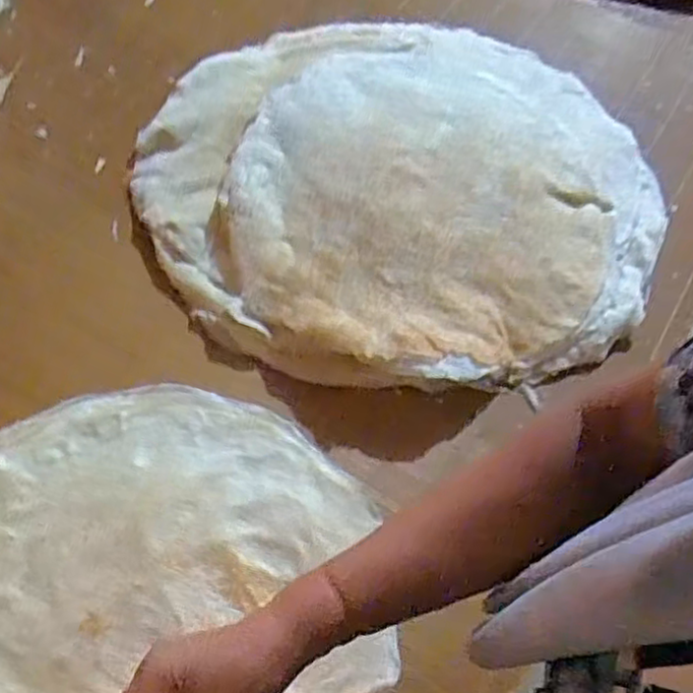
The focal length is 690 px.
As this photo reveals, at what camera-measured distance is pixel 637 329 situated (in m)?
0.687

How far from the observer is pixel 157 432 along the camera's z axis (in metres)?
0.552

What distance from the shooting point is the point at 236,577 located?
0.483 meters

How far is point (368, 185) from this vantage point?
671 millimetres

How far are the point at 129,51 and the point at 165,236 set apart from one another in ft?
1.077

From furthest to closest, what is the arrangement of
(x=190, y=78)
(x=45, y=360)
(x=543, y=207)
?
(x=190, y=78)
(x=543, y=207)
(x=45, y=360)

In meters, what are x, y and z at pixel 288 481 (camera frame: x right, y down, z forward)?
(-0.047, 0.109, 0.535)

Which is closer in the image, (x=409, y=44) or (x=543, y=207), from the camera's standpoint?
(x=543, y=207)

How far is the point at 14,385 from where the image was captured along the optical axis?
1.886 feet

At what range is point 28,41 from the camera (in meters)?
0.852

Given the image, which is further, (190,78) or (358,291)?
(190,78)

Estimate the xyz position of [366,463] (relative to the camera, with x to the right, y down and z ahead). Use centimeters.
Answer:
(1.5, 9.8, 56.5)

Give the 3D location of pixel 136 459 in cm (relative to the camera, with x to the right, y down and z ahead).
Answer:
(-17.0, 9.2, 53.5)

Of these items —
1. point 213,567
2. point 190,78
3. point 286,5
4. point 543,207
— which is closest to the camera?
point 213,567

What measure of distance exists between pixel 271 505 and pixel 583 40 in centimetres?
74.9

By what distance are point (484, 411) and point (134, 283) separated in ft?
1.093

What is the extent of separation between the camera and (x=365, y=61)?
0.783m

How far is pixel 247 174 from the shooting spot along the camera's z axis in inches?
26.53

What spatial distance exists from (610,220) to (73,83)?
23.71 inches

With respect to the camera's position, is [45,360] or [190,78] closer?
[45,360]

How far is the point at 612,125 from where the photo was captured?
2.728 ft

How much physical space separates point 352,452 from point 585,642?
0.306 meters

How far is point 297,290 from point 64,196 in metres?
0.261
